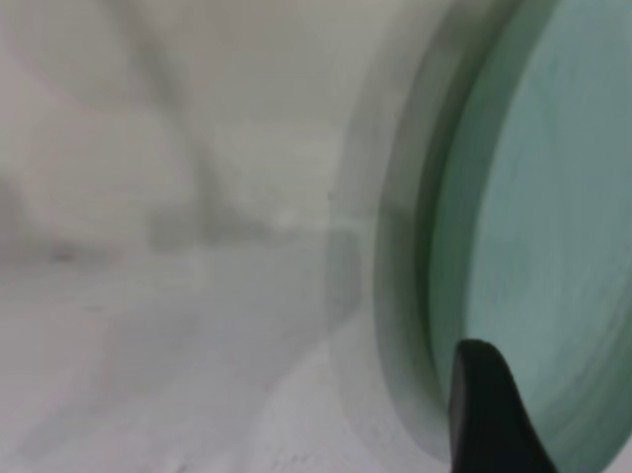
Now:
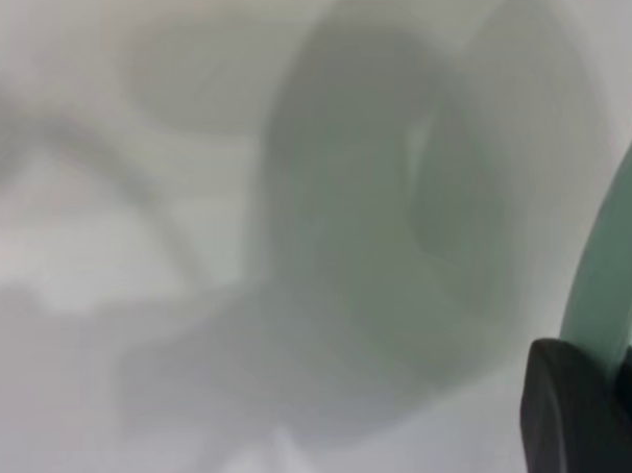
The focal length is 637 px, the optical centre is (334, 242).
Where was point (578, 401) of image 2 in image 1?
on the gripper
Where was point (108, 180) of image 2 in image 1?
out of view
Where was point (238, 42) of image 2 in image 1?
out of view
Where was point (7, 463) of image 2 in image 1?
[252, 119]
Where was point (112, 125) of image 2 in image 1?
out of view
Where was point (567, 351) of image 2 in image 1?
on the gripper
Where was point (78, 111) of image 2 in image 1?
out of view
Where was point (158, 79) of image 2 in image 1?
out of view
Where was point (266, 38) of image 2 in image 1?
out of view
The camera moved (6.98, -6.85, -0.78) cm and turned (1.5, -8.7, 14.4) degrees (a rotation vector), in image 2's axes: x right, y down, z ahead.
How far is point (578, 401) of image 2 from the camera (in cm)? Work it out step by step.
Match in image 1: it moves with the camera, so can't triangulate
Depth ≈ 10.2 cm
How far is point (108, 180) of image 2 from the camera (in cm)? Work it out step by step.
Match in image 1: out of view, so can't triangulate
Depth ≈ 14.9 cm
